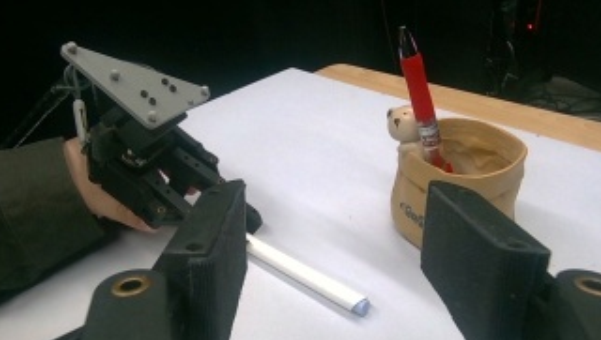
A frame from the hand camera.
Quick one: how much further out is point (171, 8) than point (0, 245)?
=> It's 0.838 m deeper.
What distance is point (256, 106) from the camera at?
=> I'd estimate 0.565 m.
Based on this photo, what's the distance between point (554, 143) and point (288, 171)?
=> They're about 0.256 m apart.
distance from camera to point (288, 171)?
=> Somewhere near 0.412 m.
